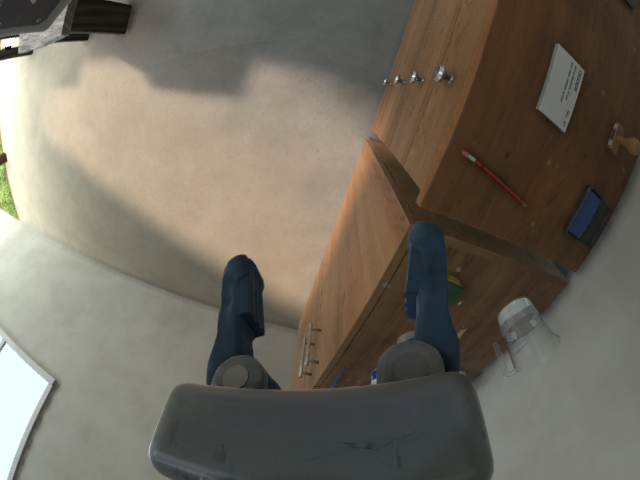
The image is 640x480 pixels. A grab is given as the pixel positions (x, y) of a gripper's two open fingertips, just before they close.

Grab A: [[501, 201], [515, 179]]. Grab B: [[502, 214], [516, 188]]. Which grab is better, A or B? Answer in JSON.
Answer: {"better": "A", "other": "slips"}

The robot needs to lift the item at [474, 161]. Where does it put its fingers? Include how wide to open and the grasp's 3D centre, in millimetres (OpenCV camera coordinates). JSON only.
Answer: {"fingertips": [[498, 195], [510, 177]], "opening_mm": 37, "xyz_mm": [294, -85, 329]}

